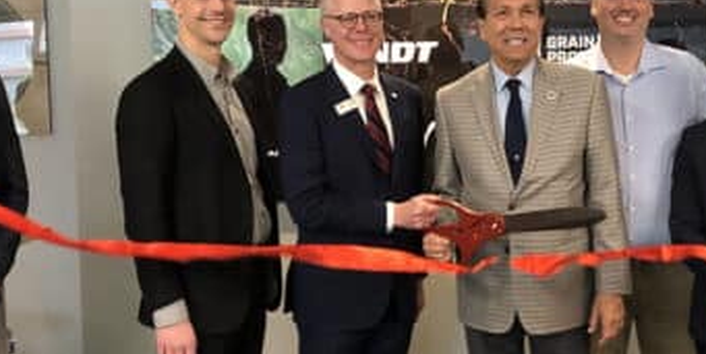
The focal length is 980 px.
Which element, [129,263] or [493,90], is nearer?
[493,90]

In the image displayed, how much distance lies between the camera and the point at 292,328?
4220 millimetres

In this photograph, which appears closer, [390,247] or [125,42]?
[390,247]

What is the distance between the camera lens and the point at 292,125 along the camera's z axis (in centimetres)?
271

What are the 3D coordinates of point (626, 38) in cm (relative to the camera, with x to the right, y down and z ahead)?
(88, -45, 311)

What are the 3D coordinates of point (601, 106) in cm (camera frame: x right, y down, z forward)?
(70, -20, 270)

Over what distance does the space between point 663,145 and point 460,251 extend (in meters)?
0.86

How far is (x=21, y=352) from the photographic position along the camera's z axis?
4.87 m

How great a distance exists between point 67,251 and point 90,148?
0.94m

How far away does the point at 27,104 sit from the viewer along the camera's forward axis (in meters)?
4.72

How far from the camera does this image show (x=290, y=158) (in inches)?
106

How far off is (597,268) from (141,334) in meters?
2.23

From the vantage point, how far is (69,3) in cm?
429

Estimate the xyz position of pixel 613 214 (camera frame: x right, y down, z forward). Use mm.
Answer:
(724, 103, 2663)

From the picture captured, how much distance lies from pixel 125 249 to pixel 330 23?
82 cm

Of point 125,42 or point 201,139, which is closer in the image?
point 201,139

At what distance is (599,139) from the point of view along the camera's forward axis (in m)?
2.68

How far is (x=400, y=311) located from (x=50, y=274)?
2618 millimetres

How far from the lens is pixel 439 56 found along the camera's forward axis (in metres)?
4.13

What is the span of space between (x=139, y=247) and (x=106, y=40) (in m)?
1.73

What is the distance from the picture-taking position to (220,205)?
2731 millimetres
